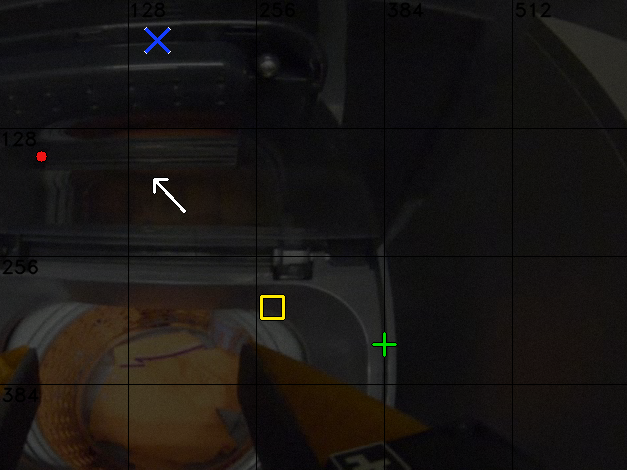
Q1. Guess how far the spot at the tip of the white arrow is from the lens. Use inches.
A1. Depth: 8.5 inches.

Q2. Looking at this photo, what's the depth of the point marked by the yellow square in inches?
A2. I'd say 12.0 inches.

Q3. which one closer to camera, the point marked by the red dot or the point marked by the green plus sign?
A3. That's the point marked by the red dot.

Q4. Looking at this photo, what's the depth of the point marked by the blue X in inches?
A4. It's roughly 5.7 inches from the lens.

